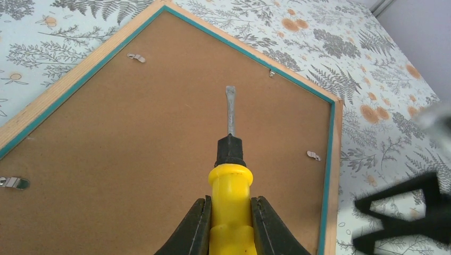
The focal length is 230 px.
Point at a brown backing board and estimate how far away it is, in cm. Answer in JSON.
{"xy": [115, 159], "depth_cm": 22.5}
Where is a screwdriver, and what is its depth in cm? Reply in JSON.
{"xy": [231, 178], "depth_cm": 9.2}
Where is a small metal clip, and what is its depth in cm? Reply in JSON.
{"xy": [16, 183], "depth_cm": 18.3}
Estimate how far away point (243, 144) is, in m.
0.281
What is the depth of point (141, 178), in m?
0.225
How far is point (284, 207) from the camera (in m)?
0.263
